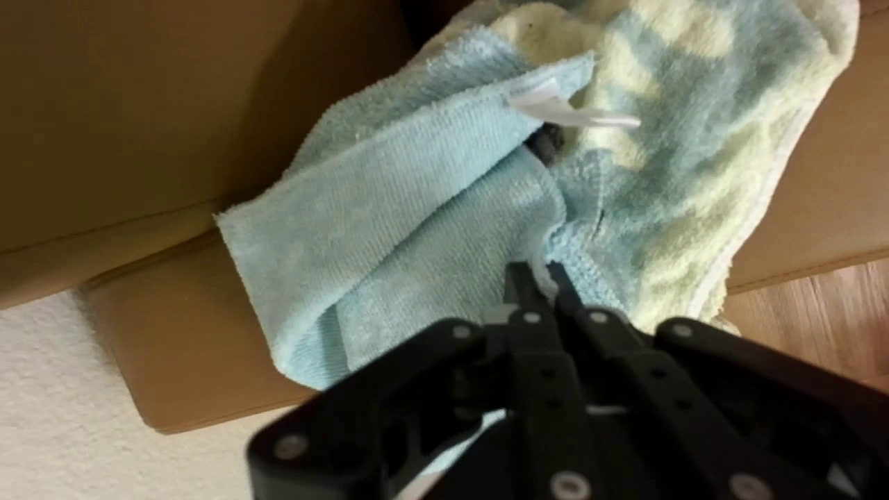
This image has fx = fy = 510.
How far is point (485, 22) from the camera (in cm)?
23.1
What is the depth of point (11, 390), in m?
0.275
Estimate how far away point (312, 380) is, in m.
0.209
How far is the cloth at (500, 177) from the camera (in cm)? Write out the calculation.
Actual size ≈ 23.0 cm
Edge pixels: (220, 227), (804, 124)
Size in pixels = √((804 − 220)² + (227 − 124)²) = 593 px
Depth = focal length × actual size / size in pixels = 510 × 23.0 / 593 = 19.8 cm
